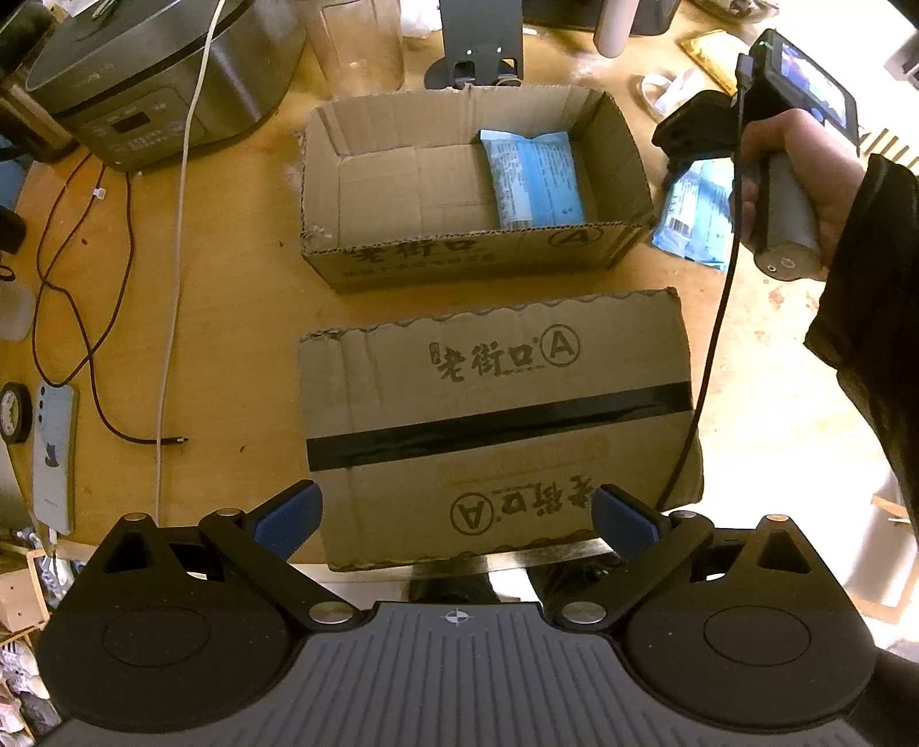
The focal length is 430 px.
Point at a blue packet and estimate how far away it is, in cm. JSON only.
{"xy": [534, 180], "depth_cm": 29.5}
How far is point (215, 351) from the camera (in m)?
0.308
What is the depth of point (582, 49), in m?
0.346
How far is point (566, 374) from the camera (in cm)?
22.4
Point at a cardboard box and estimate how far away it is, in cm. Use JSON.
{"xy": [474, 431], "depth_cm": 22.0}
